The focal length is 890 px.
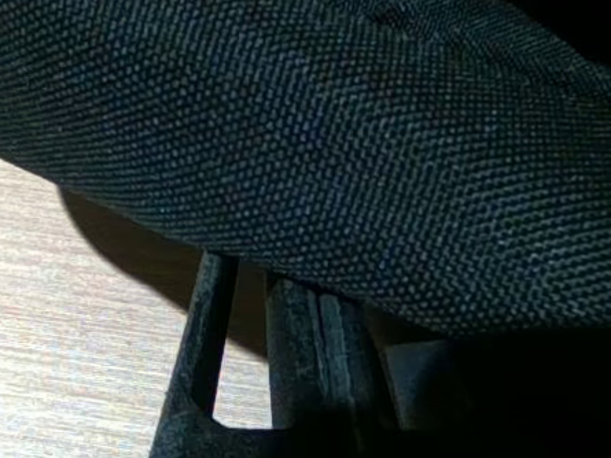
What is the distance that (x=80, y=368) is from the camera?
219mm

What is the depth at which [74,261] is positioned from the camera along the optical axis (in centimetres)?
23.0

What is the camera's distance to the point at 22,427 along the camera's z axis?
211 mm

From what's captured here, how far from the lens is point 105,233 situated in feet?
0.768
